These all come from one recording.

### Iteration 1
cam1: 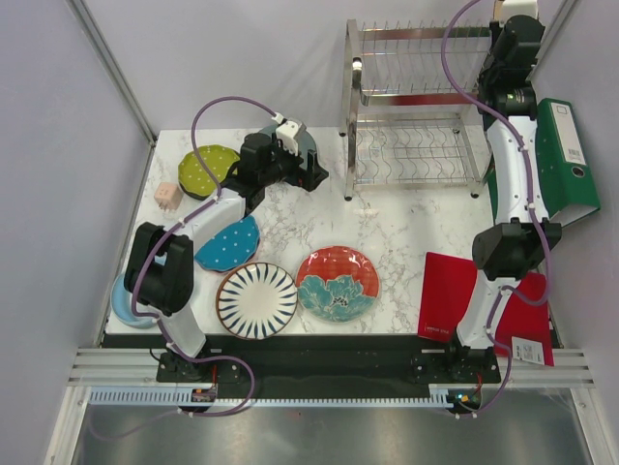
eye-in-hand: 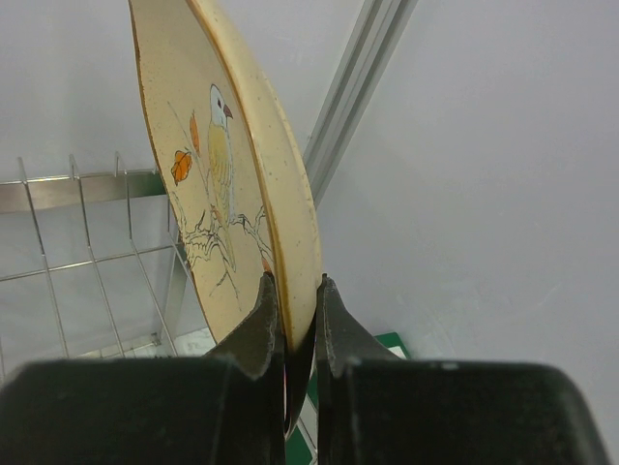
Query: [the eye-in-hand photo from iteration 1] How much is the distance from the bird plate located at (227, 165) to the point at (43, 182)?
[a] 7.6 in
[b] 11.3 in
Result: a

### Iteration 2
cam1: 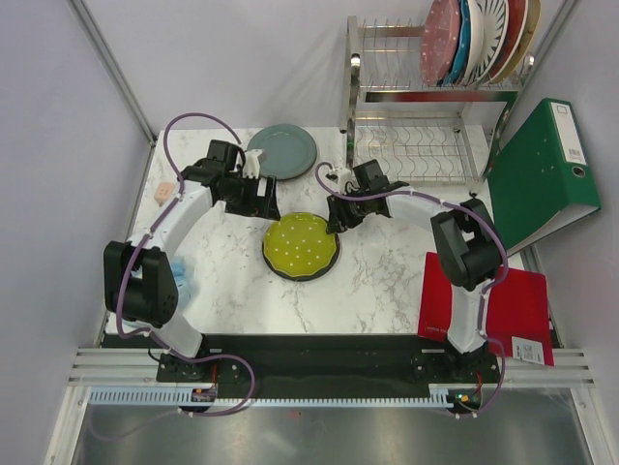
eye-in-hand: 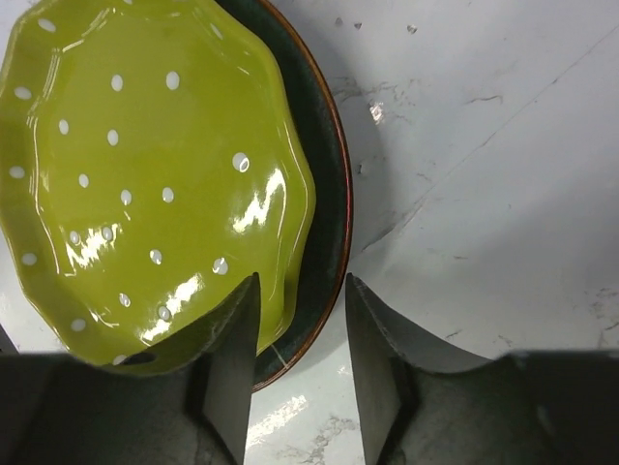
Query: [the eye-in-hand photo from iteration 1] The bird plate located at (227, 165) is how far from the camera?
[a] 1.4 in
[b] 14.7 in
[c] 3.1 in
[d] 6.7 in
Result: d
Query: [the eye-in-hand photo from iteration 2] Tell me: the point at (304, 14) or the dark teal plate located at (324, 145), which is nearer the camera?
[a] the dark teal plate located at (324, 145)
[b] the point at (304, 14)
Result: a
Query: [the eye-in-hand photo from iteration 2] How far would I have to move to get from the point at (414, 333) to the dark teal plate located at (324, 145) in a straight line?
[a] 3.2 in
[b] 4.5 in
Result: a
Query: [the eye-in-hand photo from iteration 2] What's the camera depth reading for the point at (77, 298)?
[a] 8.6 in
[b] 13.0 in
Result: a
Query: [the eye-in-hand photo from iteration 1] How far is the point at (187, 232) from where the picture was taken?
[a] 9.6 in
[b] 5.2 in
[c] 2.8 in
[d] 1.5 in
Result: a
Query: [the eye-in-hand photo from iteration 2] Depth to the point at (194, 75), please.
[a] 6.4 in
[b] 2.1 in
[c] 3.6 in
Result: a
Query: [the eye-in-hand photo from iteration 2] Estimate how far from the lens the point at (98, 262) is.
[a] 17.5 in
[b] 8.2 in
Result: b
